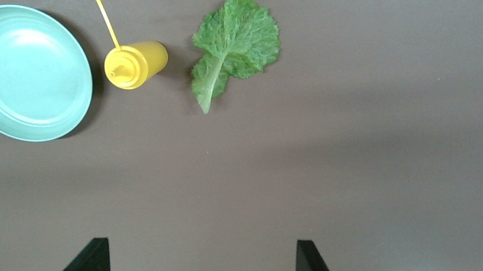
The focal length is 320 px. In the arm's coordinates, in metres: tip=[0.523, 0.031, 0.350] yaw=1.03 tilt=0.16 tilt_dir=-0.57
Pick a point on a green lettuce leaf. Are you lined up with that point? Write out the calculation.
Green lettuce leaf: at (236, 35)
Going straight down, the gripper lands at: (218, 108)
Gap right in the image ~ 0.028 m
Gap up in the image ~ 0.111 m
Image right, in the arm's axes = (cos(yaw), sin(yaw)) = (cos(1.03), sin(1.03)) = (0.515, 0.857)
Image up, in the arm's axes = (-sin(yaw), cos(yaw)) = (-0.857, 0.515)
Move = gap right * image right + gap up * image up = 0.028 * (0.515, 0.857) + 0.111 * (-0.857, 0.515) = (-0.081, 0.081) m
New position = tip + move = (0.523, 0.031) + (-0.081, 0.081) = (0.442, 0.112) m
Distance to move = sqrt((-0.081)**2 + 0.081**2) = 0.115 m
Lined up (within 0.02 m)? 0.115 >= 0.02, so no
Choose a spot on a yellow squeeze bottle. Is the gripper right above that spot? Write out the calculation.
Yellow squeeze bottle: at (130, 64)
Going straight down, the gripper lands at: (218, 108)
Gap right in the image ~ -0.089 m
Gap up in the image ~ 0.080 m
Image right, in the arm's axes = (cos(yaw), sin(yaw)) = (cos(1.03), sin(1.03)) = (0.515, 0.857)
Image up, in the arm's axes = (-sin(yaw), cos(yaw)) = (-0.857, 0.515)
Move = gap right * image right + gap up * image up = -0.089 * (0.515, 0.857) + 0.080 * (-0.857, 0.515) = (-0.114, -0.035) m
New position = tip + move = (0.523, 0.031) + (-0.114, -0.035) = (0.409, -0.004) m
Distance to move = sqrt((-0.114)**2 + (-0.035)**2) = 0.119 m
Lined up (within 0.02 m)? 0.119 >= 0.02, so no
